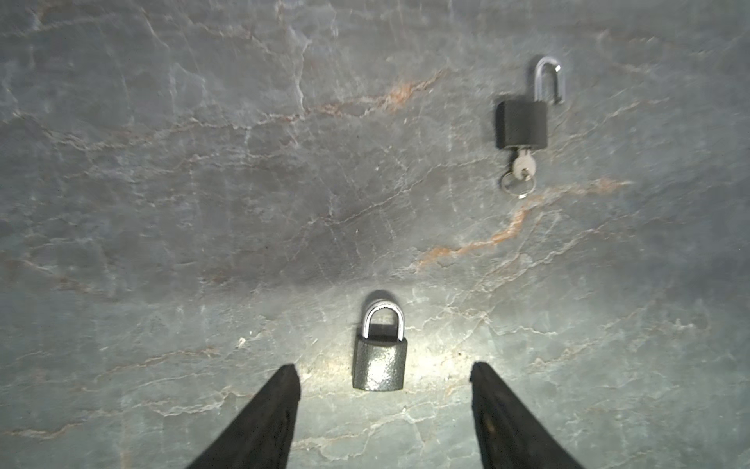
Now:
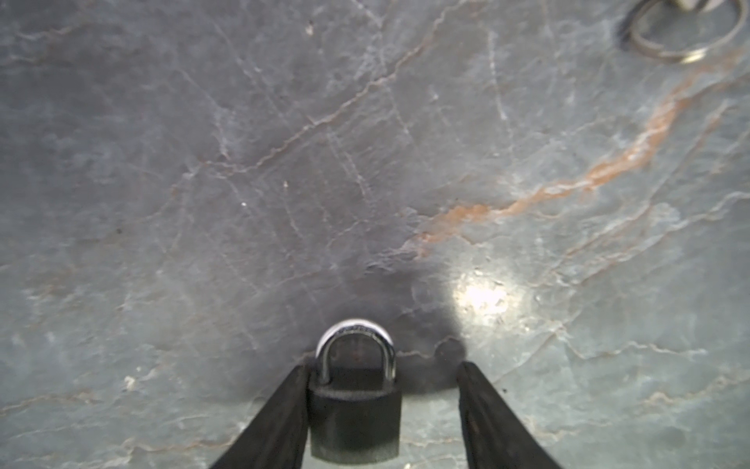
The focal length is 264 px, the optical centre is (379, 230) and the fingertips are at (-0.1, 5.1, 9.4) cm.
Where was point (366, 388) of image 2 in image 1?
[390, 341]
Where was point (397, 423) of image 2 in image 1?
[404, 365]
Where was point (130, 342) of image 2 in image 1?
[251, 314]
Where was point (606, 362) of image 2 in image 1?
[510, 338]
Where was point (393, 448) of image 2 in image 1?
[401, 381]
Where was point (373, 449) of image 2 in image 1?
[391, 381]
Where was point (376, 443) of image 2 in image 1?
[393, 376]
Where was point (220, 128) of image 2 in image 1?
[331, 203]
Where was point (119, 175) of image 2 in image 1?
[275, 219]
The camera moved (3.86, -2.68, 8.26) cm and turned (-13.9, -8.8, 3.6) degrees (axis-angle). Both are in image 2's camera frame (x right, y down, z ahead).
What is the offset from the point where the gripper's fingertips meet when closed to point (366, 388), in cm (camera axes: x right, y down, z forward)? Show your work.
Match in image 1: (390, 341)
Lens distortion: small
Without the rotation = (390, 341) rotated by (13.9, 8.8, -3.6) degrees = (434, 271)
Parallax in y = 271 - 388 = -117 px
Pixels from centre = 271 - 230 = 41 px
Depth = (focal length * move down - pixels from centre * move ahead) / parallax = (264 * (-2.68) - 41 * 8.26) / (-117) = (-707.52 - 338.66) / (-117) = -1046.18 / (-117) = 8.9 cm
Right of the camera: about -0.5 cm
Down from the camera: about 5.0 cm
Offset = (right, down, depth) - fingertips = (-0.5, 5.0, 8.9) - (-0.1, 5.1, 9.4) = (-0.4, -0.1, -0.5) cm
If I closed now, would that point be between the fingertips? yes
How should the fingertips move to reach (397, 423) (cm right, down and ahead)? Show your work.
Match in image 1: (404, 365)
Lens distortion: small
Without the rotation = (404, 365) rotated by (13.9, 8.8, -3.6) degrees = (448, 291)
Parallax in y = 291 - 423 = -132 px
Pixels from centre = 291 - 230 = 61 px
Depth = (focal length * move down - pixels from centre * move ahead) / parallax = (264 * (-2.68) - 61 * 8.26) / (-132) = (-707.52 - 503.86) / (-132) = -1211.38 / (-132) = 9.2 cm
Right of the camera: about 0.6 cm
Down from the camera: about 6.3 cm
Offset = (right, down, depth) - fingertips = (0.6, 6.3, 9.2) - (-0.1, 5.1, 9.4) = (0.7, 1.2, -0.2) cm
If I closed now, would that point be between the fingertips? yes
